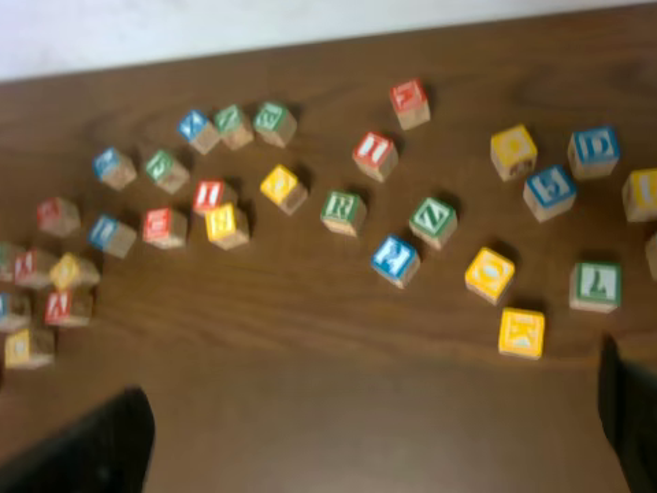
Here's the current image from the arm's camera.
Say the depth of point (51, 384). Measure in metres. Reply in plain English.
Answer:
In camera coordinates, point (51, 384) has a depth of 0.491 m.
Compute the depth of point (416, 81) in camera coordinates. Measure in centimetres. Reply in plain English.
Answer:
The distance between the lens and point (416, 81) is 41.8 cm.
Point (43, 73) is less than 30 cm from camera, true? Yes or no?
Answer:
No
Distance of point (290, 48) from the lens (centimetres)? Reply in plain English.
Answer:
Point (290, 48) has a depth from the camera of 52.5 cm.
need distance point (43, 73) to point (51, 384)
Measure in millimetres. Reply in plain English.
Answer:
Measured point to point, point (43, 73) and point (51, 384) are 451 mm apart.
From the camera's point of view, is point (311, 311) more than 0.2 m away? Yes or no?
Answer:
Yes
